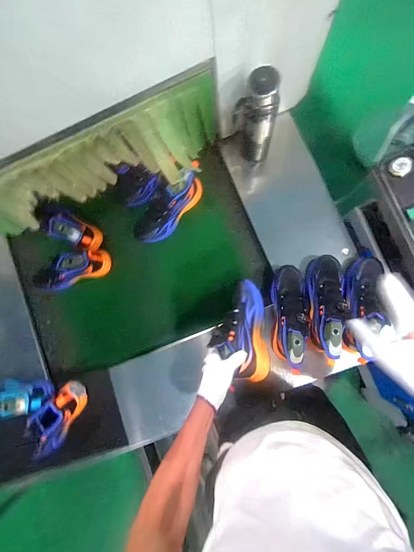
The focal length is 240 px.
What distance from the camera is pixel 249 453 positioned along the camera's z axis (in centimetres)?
41.6

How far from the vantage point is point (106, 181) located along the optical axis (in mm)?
718

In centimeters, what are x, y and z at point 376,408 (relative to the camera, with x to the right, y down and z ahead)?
(79.7, 62.1, 110.5)

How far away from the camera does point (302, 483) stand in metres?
0.346

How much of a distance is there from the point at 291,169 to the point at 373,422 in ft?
3.969

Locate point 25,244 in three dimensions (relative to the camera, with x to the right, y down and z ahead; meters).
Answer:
(-0.614, -0.108, 0.796)

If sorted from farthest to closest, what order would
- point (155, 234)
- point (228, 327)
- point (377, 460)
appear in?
point (377, 460), point (155, 234), point (228, 327)

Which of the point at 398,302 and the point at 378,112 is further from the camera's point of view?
the point at 378,112

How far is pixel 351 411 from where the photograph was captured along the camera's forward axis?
118.3 cm

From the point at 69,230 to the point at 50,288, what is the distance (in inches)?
7.66

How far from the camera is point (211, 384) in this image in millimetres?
523

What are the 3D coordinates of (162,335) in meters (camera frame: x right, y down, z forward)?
(-0.138, 0.185, 0.728)

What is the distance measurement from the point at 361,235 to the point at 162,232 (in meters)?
0.650

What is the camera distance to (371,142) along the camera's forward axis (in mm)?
1256

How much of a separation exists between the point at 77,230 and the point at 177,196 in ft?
1.032

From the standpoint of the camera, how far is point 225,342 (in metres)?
0.559

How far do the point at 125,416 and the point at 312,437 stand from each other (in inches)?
21.38

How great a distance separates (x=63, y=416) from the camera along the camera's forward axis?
64.3 centimetres

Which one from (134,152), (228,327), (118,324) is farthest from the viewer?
(118,324)

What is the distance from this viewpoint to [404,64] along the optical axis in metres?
1.093

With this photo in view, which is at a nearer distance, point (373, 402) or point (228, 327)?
point (228, 327)

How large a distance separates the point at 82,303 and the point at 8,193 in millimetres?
379

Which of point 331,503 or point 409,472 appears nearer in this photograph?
point 331,503
